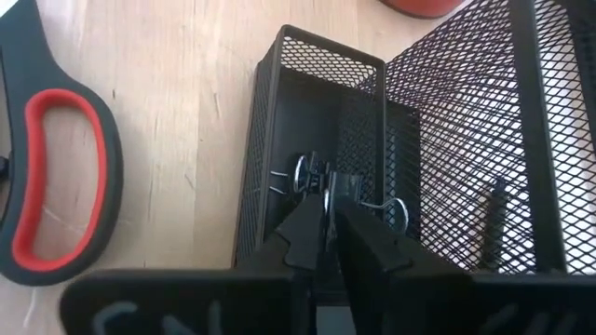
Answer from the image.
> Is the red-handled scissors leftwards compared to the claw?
Yes.
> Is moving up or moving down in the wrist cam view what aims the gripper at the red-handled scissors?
up
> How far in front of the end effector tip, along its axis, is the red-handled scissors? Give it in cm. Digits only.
1.4
